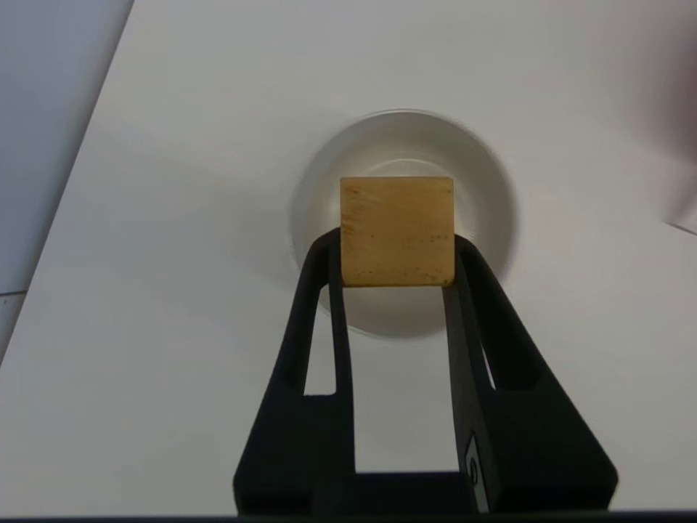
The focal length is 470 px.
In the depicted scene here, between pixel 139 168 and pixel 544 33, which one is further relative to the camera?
pixel 139 168

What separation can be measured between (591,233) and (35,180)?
35.2 cm

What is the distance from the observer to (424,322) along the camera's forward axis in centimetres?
24.3

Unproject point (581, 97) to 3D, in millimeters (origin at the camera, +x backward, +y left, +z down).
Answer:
(-272, -137, -96)

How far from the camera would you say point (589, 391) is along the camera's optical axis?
278mm

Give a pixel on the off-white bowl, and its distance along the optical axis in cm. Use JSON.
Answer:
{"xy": [496, 188], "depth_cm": 23.7}

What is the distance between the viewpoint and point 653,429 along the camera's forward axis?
0.899ft

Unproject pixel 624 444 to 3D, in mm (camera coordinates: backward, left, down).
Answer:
(-276, -164, 108)

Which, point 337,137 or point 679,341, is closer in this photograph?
point 337,137

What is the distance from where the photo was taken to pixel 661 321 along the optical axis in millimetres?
271

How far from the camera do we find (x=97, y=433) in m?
0.323

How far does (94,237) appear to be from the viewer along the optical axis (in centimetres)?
31.6

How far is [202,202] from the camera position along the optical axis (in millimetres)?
304

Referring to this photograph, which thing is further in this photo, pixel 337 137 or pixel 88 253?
pixel 88 253

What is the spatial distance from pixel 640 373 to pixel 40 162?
1.295ft

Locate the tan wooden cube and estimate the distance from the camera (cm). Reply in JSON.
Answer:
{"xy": [396, 228], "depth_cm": 11.2}

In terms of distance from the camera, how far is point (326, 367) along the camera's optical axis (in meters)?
0.297

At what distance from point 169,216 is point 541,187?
0.770 ft
